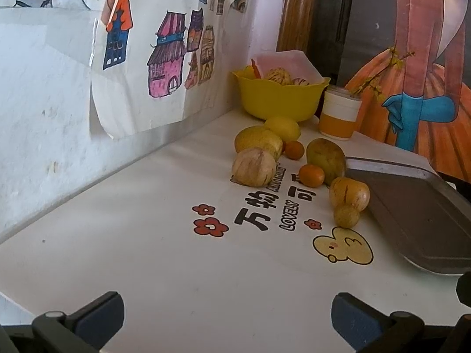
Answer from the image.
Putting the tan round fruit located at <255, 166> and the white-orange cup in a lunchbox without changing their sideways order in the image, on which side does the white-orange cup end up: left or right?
right
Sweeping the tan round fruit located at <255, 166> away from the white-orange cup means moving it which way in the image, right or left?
left
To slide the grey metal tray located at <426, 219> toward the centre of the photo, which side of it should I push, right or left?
right
